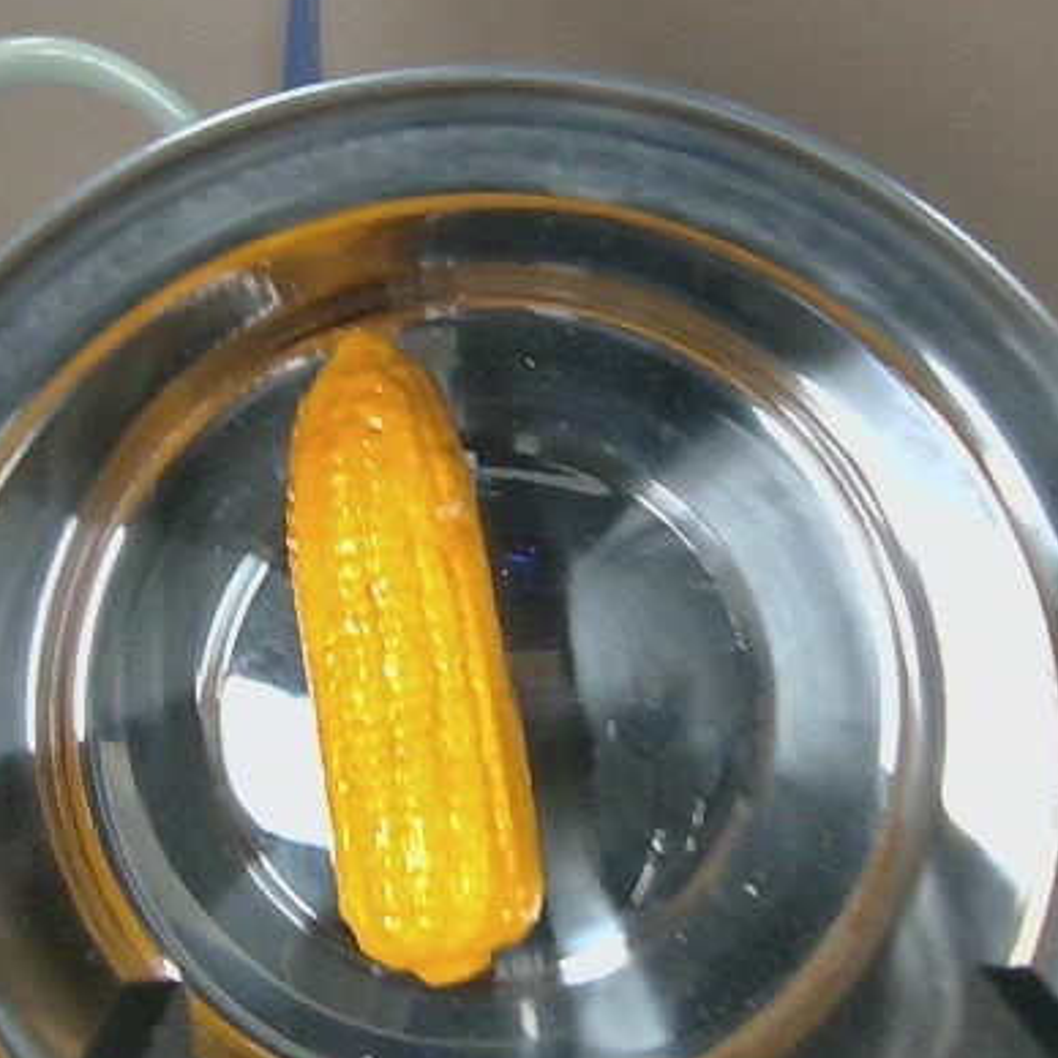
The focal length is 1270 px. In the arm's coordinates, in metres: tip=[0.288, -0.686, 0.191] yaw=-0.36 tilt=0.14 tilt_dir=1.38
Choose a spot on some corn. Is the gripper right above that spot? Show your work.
Corn: pixel (394, 584)
Spot straight below the gripper: (545, 824)
Offset right in the picture ≈ -0.031 m
Offset up in the picture ≈ 0.052 m
Picture right, in the arm's axes = (cos(yaw), sin(yaw)) = (cos(-0.36), sin(-0.36)) = (0.936, -0.352)
Picture up, in the arm's axes = (-sin(yaw), cos(yaw)) = (0.352, 0.936)
Move = offset right × picture right + offset up × picture up = -0.031 × (0.936, -0.352) + 0.052 × (0.352, 0.936) = (-0.011, 0.060) m
Goal = tip + move = (0.288, -0.686) + (-0.011, 0.060) = (0.277, -0.626) m
Distance to move = √((-0.011)² + 0.060²) = 0.061 m
Lined up (within 0.02 m)? 0.061 ≥ 0.02, so no
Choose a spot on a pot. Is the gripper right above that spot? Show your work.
Pot: pixel (860, 653)
Spot straight below the gripper: (545, 824)
Offset right in the picture ≈ 0.072 m
Offset up in the picture ≈ 0.035 m
Picture right, in the arm's axes = (cos(yaw), sin(yaw)) = (cos(-0.36), sin(-0.36)) = (0.936, -0.352)
Picture up, in the arm's axes = (-sin(yaw), cos(yaw)) = (0.352, 0.936)
Move = offset right × picture right + offset up × picture up = 0.072 × (0.936, -0.352) + 0.035 × (0.352, 0.936) = (0.080, 0.007) m
Goal = tip + move = (0.288, -0.686) + (0.080, 0.007) = (0.368, -0.679) m
Distance to move = √(0.080² + 0.007²) = 0.080 m
Lined up (within 0.02 m)? 0.080 ≥ 0.02, so no
